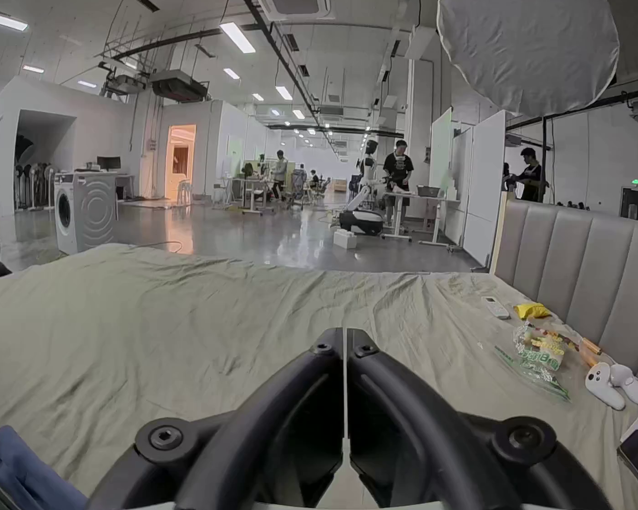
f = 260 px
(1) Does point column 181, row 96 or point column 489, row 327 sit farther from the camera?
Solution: point column 181, row 96
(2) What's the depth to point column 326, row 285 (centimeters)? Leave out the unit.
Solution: 90
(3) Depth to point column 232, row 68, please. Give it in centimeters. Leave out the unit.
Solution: 591
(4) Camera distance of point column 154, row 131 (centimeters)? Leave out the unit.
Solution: 599
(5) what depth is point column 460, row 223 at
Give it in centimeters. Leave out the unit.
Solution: 334
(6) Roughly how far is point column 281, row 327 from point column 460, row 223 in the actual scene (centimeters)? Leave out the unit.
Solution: 350
